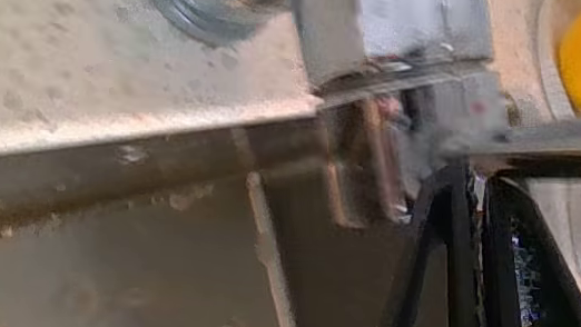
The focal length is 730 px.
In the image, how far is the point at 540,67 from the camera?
40.0cm

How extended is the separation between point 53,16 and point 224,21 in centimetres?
4.9

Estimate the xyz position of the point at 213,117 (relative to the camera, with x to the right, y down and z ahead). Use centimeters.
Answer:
(-1.9, -1.2, 19.5)

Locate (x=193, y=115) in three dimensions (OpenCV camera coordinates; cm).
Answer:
(-2.4, -1.2, 19.0)

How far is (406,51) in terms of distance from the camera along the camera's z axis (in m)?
0.171

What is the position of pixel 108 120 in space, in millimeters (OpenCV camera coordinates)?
(-40, -9, 169)

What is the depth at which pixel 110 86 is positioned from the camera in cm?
17.1

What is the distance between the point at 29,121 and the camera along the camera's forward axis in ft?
0.507

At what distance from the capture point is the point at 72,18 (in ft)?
0.551

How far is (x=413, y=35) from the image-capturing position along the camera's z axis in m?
0.173

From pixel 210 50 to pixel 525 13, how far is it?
26.7cm

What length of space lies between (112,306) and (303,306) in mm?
142

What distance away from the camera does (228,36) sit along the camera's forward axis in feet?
0.669

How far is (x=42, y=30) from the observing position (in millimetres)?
161

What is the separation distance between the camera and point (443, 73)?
173 millimetres
